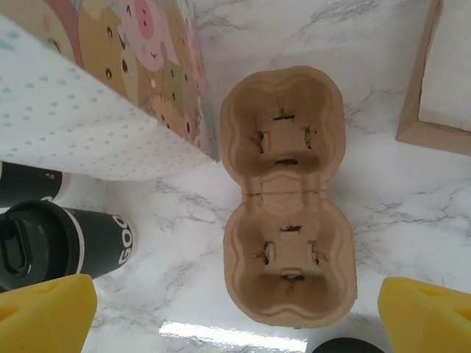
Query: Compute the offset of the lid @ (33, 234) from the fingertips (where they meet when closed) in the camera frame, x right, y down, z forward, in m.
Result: [-0.161, 0.009, 0.135]
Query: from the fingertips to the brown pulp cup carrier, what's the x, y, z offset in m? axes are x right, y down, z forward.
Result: [0.050, 0.051, 0.174]
